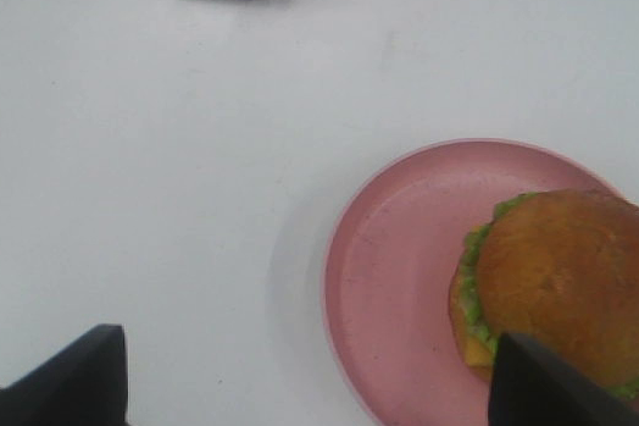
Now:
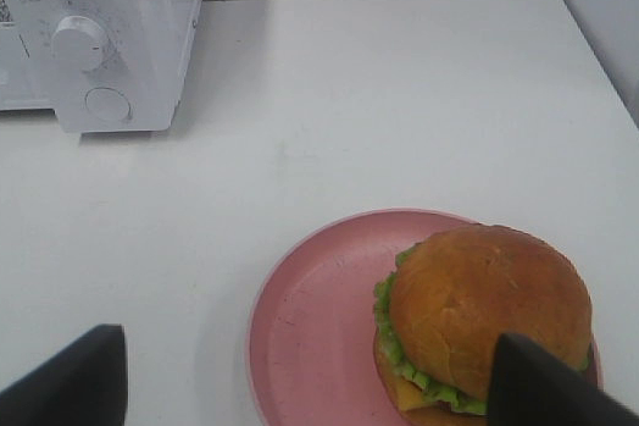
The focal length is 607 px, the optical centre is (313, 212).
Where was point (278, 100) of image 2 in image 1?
out of view
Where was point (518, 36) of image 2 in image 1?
out of view
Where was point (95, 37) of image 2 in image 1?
out of view
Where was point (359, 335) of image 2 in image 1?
[436, 268]
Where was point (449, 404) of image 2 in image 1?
hidden
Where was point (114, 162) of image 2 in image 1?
[211, 24]
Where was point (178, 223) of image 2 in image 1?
[270, 109]
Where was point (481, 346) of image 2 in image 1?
[567, 334]
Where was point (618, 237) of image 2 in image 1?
out of view
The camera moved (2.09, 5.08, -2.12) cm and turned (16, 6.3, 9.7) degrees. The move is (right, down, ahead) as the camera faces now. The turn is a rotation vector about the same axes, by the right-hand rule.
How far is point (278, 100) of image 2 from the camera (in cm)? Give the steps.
In image 1: out of view, so can't triangulate
Depth by eye ≈ 56.8 cm
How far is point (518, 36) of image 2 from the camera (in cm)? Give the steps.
In image 1: out of view, so can't triangulate
Depth by eye ≈ 61.8 cm
